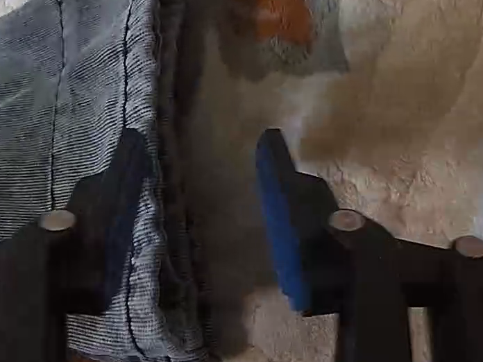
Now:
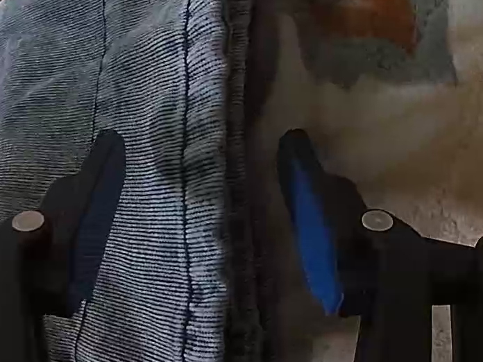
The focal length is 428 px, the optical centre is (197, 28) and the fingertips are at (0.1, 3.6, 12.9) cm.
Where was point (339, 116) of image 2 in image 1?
[252, 103]
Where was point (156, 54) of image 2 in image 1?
[103, 63]
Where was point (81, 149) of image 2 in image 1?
[43, 148]
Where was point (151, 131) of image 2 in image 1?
[99, 125]
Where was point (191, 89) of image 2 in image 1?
[128, 85]
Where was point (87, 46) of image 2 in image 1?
[48, 64]
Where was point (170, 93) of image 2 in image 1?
[113, 91]
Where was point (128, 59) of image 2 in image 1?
[81, 70]
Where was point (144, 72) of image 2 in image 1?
[94, 79]
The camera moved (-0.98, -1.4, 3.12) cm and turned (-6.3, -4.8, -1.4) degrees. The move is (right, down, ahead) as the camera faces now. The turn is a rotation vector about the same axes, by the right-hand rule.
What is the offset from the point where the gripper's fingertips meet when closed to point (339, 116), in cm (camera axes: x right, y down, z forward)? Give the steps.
In image 1: (252, 103)
Lens distortion: small
Corrected for the turn = (252, 103) rotated by (6.3, 4.8, 1.4) degrees = (287, 58)
Disparity in y = 58 − 116 = -58 px
Pixels from centre = 58 − 28 = 30 px
Depth = (focal length × move down − pixels from centre × move ahead) / disparity = (428 × (-1.4) − 30 × 3.12) / (-58) = (-599.2 − 93.6) / (-58) = -692.8 / (-58) = 11.9 cm
Right of the camera ≈ 4.2 cm
Down from the camera ≈ 2.6 cm
Offset = (right, down, depth) − fingertips = (4.2, 2.6, 11.9) − (0.1, 3.6, 12.9) = (4.1, -1.0, -1.0) cm
Between the fingers? maybe
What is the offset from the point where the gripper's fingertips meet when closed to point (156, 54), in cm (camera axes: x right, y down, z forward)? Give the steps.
In image 1: (103, 63)
Lens distortion: small
Corrected for the turn = (103, 63) rotated by (6.3, 4.8, 1.4) degrees = (140, 14)
Disparity in y = 14 − 54 = -40 px
Pixels from centre = 14 − 28 = -14 px
Depth = (focal length × move down − pixels from centre × move ahead) / disparity = (428 × (-1.4) − (-14) × 3.12) / (-40) = (-599.2 − (-43.68)) / (-40) = -555.52 / (-40) = 13.9 cm
Right of the camera = (x − centre x) × depth / focal length = (156 − 197) × 13.9 / 428 = -1.3 cm
Down from the camera = (y − centre y) × depth / focal length = (54 − 28) × 13.9 / 428 = 0.8 cm
Offset = (right, down, depth) − fingertips = (-1.3, 0.8, 13.9) − (0.1, 3.6, 12.9) = (-1.4, -2.8, 1.0) cm
Between the fingers? no
